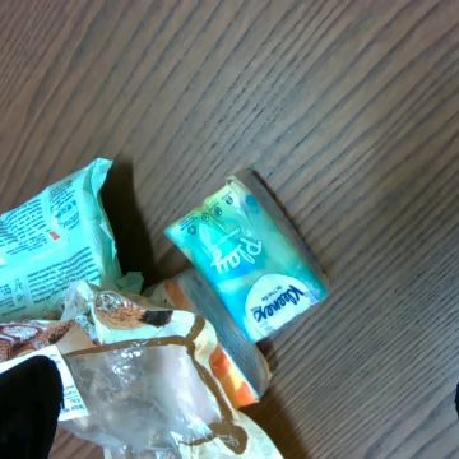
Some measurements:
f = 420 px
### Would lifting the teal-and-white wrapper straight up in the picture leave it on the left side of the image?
yes

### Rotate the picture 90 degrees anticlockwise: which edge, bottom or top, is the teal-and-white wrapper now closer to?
bottom

